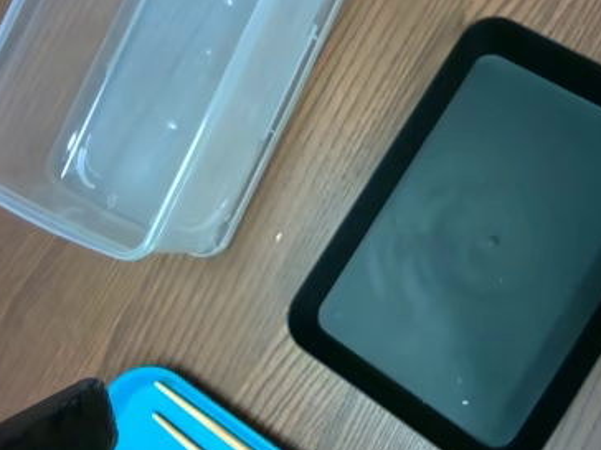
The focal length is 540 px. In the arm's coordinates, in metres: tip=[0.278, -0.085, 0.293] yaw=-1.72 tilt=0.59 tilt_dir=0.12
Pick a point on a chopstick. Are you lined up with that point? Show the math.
Chopstick: pixel (235, 445)
Going straight down, the gripper lands at: (442, 318)
Error right in the image ≈ -0.155 m
Error up in the image ≈ -0.097 m
Image right, in the arm's axes = (cos(yaw), sin(yaw)) = (cos(-1.72), sin(-1.72)) = (-0.149, -0.989)
Image up, in the arm's axes = (-sin(yaw), cos(yaw)) = (0.989, -0.149)
Move = error right × image right + error up × image up = -0.155 × (-0.149, -0.989) + (-0.097) × (0.989, -0.149) = (-0.073, 0.168) m
New position = tip + move = (0.278, -0.085) + (-0.073, 0.168) = (0.205, 0.083) m
Distance to move = √((-0.073)² + 0.168²) = 0.183 m
Lined up (within 0.02 m)? 0.183 ≥ 0.02, so no
